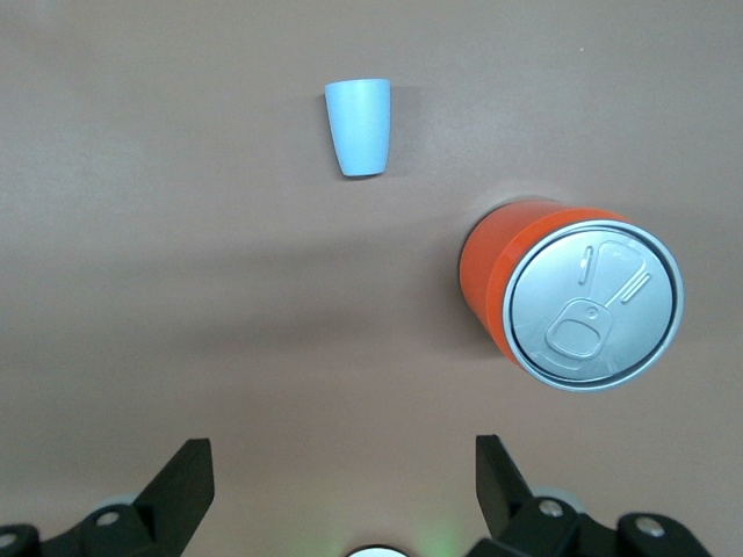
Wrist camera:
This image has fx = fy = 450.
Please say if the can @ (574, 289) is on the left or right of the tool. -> Right.
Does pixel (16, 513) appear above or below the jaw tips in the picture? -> Below.
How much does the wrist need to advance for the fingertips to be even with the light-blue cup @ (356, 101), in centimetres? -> 37.4 cm.
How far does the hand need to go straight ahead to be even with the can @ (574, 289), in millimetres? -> 248 mm.
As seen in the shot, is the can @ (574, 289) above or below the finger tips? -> Above.
